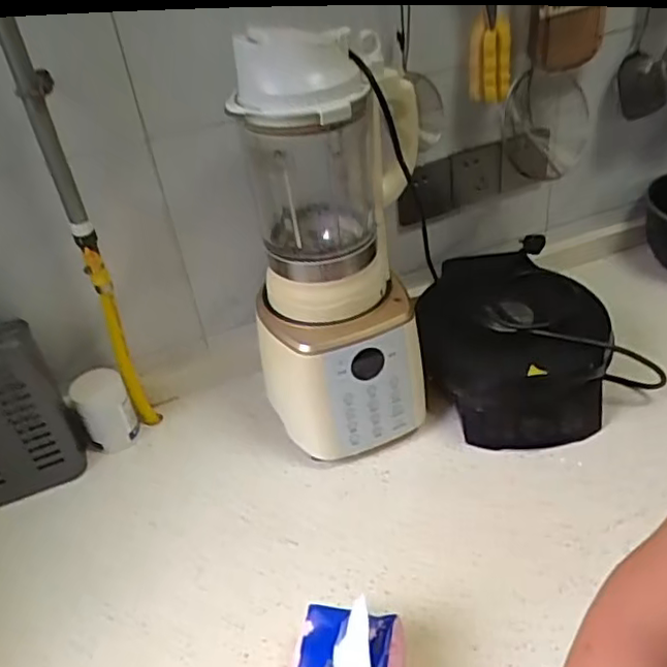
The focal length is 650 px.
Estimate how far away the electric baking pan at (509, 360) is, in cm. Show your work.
Edges: (527, 235), (527, 448)
Actual size: about 30.4 cm
Size in pixels = 448 - 235 = 213 px
Depth = focal length * actual size / size in pixels = 650 * 30.4 / 213 = 92.8 cm
